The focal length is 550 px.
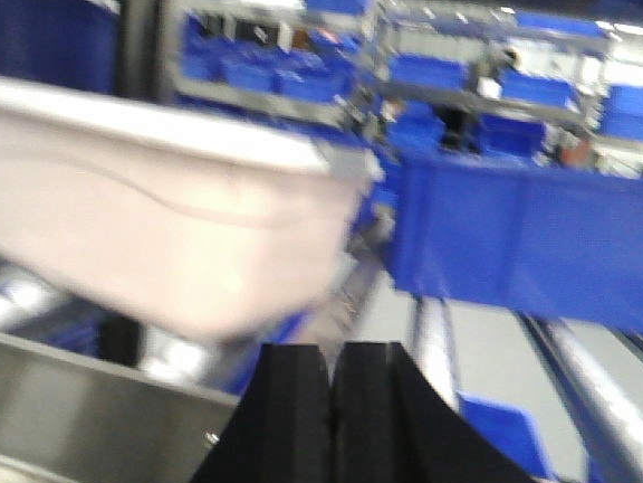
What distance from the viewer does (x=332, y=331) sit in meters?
0.462

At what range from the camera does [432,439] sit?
8.1cm

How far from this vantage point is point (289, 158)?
1.133ft

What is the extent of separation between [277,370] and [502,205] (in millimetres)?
557

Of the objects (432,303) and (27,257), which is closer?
(27,257)

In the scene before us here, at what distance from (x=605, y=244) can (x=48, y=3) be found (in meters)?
0.832

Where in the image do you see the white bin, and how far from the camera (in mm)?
[159,208], 359 mm

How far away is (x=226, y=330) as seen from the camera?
0.380 meters

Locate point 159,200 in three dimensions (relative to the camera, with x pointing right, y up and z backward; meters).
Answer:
(-0.105, 0.026, -0.358)

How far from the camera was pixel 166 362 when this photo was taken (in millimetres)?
367

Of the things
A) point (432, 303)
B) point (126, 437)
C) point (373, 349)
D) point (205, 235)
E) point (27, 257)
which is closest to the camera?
point (373, 349)

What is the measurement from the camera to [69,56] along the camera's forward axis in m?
0.885

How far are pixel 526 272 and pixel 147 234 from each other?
17.17 inches

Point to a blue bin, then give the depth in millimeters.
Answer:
(538, 242), 619 millimeters

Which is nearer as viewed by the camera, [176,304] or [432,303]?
[176,304]

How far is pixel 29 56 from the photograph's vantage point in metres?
0.819

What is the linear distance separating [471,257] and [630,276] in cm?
17.2

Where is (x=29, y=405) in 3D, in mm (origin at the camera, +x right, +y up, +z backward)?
(-151, -85, -290)

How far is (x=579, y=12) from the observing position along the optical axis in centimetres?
92.2
